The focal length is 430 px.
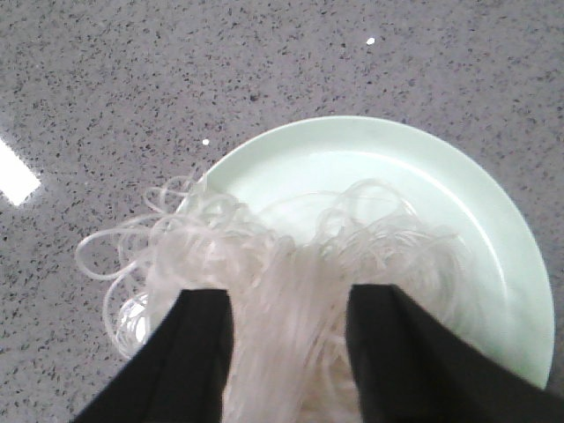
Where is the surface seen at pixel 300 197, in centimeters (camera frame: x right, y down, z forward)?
(1.1, -0.2, 23.6)

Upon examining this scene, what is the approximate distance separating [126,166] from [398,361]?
0.214 metres

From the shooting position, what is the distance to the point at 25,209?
0.835ft

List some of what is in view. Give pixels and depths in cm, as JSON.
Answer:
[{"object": "vermicelli", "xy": [295, 291], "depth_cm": 18.9}, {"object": "plate", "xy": [380, 145], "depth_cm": 23.2}]

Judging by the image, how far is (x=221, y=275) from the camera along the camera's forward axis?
0.205 m

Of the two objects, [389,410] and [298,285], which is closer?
[389,410]

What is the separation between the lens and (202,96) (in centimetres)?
26.8

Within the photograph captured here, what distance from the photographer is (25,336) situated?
23.0cm

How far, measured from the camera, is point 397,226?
0.224m

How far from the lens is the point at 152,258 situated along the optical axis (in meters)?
0.220

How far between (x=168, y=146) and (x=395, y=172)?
0.132 m

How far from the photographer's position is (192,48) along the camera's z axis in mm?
281

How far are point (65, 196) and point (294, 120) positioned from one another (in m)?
0.141

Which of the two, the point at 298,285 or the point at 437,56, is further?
the point at 437,56

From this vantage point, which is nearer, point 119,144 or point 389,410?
point 389,410

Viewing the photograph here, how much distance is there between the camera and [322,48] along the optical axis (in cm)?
27.1

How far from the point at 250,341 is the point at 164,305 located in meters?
0.055

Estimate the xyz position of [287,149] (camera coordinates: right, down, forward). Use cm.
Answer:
(0.5, -2.8, 23.6)
